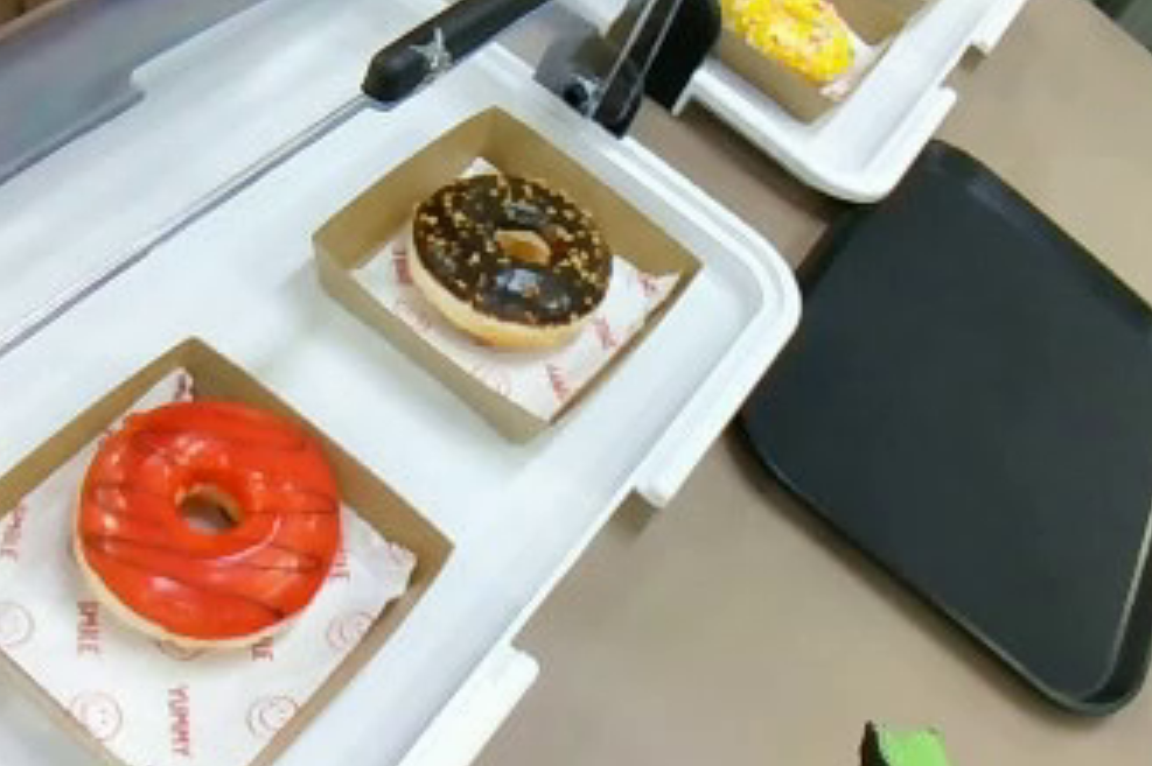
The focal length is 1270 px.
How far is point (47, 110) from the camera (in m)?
0.355
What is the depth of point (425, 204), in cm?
56.5
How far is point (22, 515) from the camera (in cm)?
44.0
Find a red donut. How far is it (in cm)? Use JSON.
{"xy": [211, 501], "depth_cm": 44.2}
